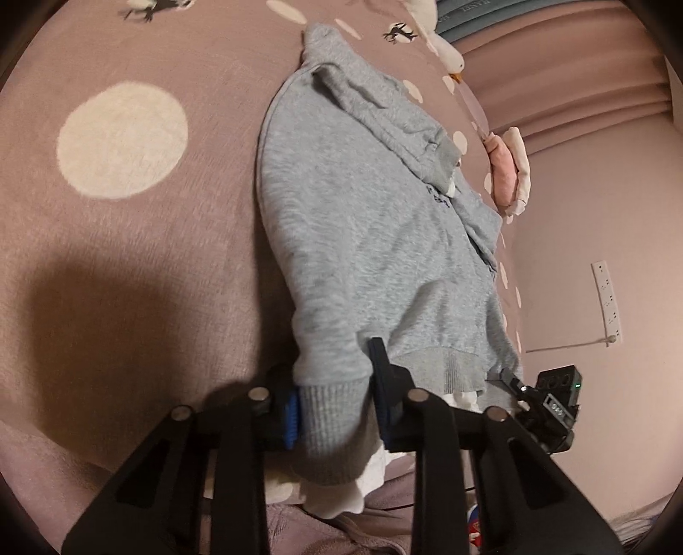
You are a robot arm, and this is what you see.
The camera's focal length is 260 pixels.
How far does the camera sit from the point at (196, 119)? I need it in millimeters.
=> 100 millimeters
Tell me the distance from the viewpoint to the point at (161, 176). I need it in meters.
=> 0.085 meters
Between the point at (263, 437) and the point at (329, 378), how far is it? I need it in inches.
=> 1.2 inches
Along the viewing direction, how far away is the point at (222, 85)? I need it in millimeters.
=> 114 millimeters
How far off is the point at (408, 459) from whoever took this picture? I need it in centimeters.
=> 17.6 centimeters
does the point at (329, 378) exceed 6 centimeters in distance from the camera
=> Yes
